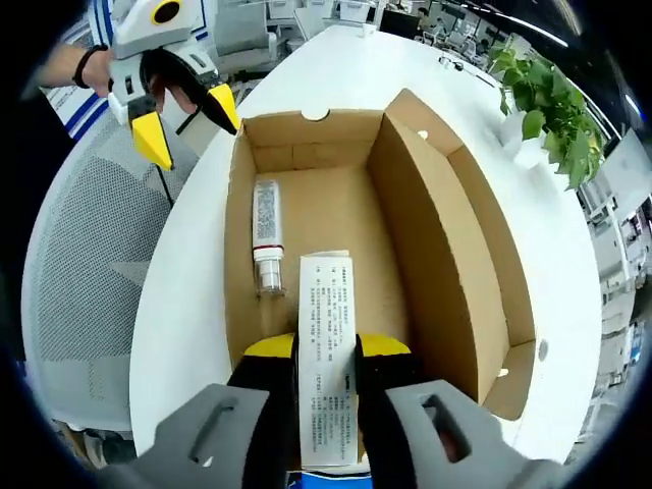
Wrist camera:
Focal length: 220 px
Estimate the camera's range to the spot at x=418, y=256. Roughly 18.2 centimeters.
What's the camera's distance to the spot at x=482, y=256? Roughly 18.9 centimeters.
Work out how far the spot at x=418, y=256 is from the spot at x=455, y=354. Roughly 9.3 centimeters.
The spot at x=482, y=220 or the spot at x=321, y=290, which one's closer? The spot at x=321, y=290.
